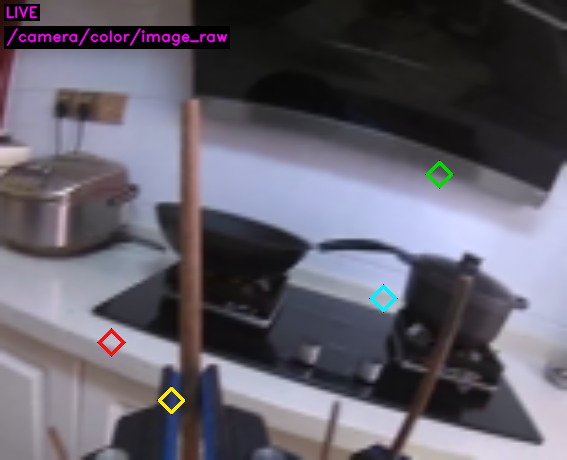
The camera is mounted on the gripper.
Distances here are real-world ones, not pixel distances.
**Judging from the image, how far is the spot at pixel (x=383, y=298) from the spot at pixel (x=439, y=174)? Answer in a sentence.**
distance from the spot at pixel (x=383, y=298) to the spot at pixel (x=439, y=174) is roughly 34.6 centimetres

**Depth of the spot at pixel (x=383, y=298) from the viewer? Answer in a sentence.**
The spot at pixel (x=383, y=298) lies at roughly 104.2 centimetres from the camera.

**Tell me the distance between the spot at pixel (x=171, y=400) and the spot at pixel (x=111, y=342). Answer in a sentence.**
The spot at pixel (x=171, y=400) and the spot at pixel (x=111, y=342) sit about 50.5 centimetres from each other.

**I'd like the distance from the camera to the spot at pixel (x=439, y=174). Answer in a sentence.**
In camera coordinates, the spot at pixel (x=439, y=174) has a depth of 101.3 centimetres.

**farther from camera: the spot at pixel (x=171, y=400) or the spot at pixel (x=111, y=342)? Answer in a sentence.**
Depth comparison of the spot at pixel (x=171, y=400) and the spot at pixel (x=111, y=342): the farther is the spot at pixel (x=111, y=342).

